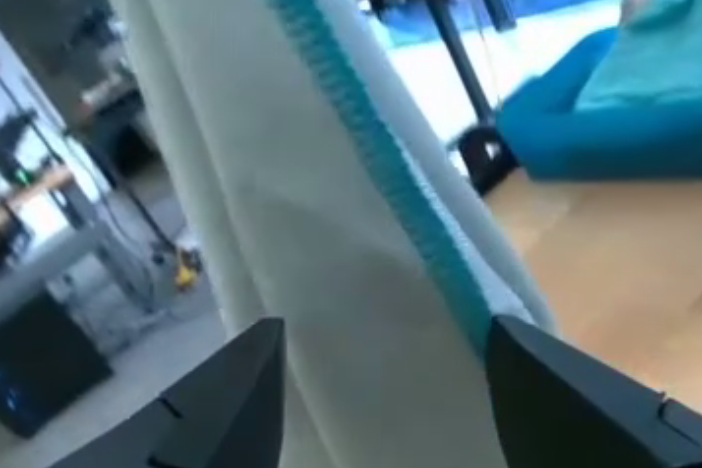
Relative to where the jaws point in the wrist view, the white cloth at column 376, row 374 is 0.6 cm down.
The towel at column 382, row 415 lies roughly 1.4 cm from the fingertips.
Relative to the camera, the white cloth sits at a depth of 11.5 cm.
